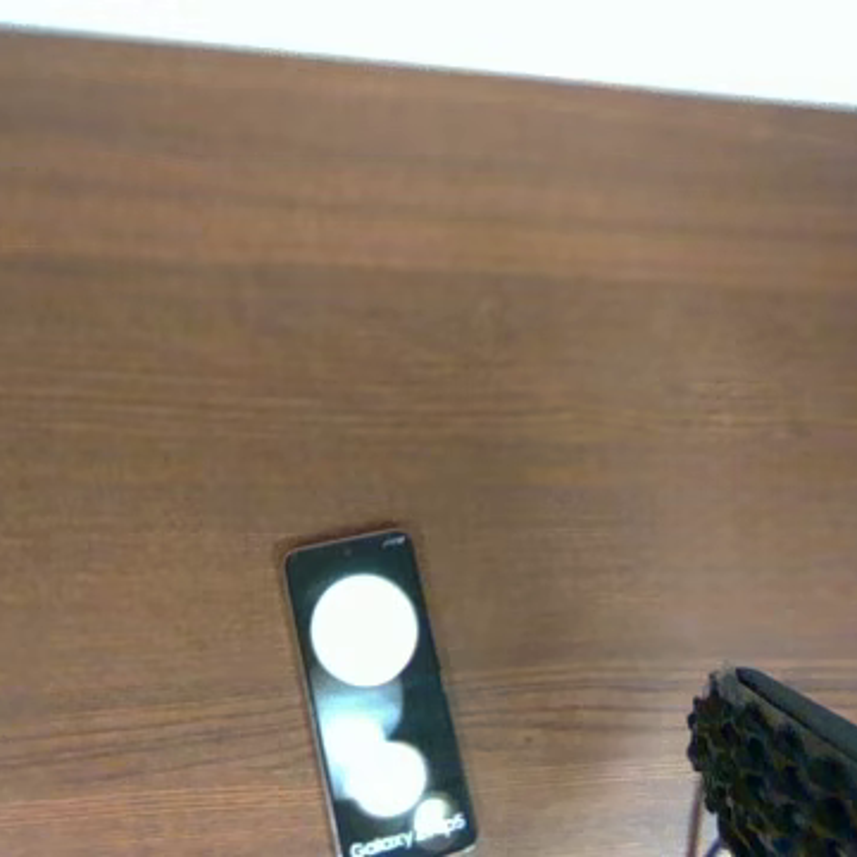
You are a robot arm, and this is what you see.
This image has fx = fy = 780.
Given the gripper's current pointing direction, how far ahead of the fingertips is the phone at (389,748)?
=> 21.2 cm
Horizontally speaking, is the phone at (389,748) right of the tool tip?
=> Yes
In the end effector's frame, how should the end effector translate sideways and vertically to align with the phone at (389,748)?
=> Right: 1.7 cm and down: 24.8 cm
